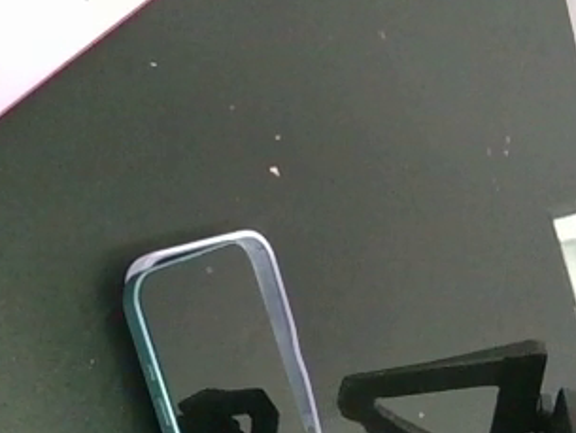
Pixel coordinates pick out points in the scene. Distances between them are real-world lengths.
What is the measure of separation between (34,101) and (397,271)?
230mm

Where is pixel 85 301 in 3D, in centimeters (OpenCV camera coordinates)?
(-7.1, 3.0, 25.4)

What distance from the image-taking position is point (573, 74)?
0.72 m

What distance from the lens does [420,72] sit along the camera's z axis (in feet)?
1.59

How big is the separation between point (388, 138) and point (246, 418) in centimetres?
20.1

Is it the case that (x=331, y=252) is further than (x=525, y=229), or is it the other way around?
(x=525, y=229)

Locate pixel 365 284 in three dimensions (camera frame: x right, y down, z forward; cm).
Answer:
(3.9, 3.5, 39.0)

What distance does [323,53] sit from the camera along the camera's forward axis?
403mm

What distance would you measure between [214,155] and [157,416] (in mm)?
116

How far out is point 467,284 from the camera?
0.48m

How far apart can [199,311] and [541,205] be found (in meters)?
0.39

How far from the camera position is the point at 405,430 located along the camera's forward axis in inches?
11.43

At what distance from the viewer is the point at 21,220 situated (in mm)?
241

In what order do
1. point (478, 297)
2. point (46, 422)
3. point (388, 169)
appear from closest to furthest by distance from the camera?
point (46, 422) → point (388, 169) → point (478, 297)

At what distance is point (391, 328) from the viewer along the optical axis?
40.1 centimetres

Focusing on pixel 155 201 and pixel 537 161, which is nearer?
pixel 155 201

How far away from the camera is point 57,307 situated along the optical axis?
245 mm

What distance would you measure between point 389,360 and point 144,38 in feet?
0.68

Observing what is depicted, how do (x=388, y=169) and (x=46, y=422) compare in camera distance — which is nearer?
(x=46, y=422)

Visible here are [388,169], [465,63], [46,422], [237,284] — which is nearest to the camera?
[46,422]

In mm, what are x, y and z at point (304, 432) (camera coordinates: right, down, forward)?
(7, 95, 328)

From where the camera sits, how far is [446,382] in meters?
0.28

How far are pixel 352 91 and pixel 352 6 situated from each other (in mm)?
56
